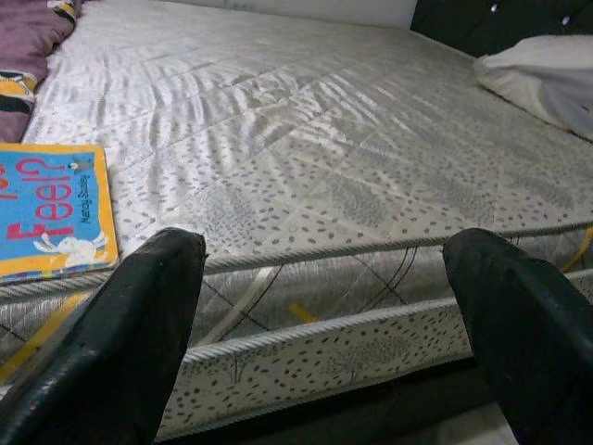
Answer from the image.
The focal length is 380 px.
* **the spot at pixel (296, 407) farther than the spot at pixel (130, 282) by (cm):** 36.2
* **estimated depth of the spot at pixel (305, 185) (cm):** 44.1
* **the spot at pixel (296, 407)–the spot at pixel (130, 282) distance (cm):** 41.7
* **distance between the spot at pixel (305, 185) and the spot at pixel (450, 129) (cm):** 38.1
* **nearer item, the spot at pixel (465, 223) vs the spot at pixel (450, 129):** spot at pixel (465, 223)
